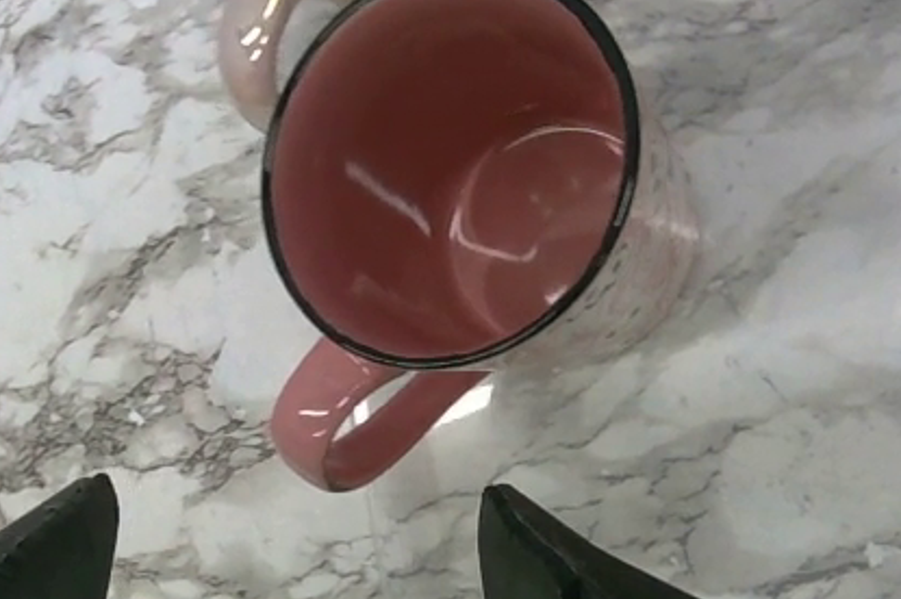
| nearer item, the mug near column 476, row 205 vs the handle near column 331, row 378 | handle |
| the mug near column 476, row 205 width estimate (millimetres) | 84 |
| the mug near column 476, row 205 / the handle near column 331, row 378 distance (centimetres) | 11.7 |
